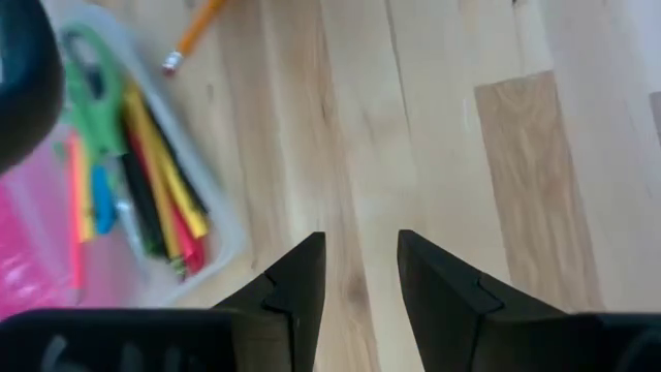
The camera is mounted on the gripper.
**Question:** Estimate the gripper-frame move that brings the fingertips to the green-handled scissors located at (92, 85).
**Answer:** Left by 18.0 centimetres; up by 4.5 centimetres; forward by 14.7 centimetres.

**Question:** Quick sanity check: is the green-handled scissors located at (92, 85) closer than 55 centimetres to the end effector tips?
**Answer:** Yes.

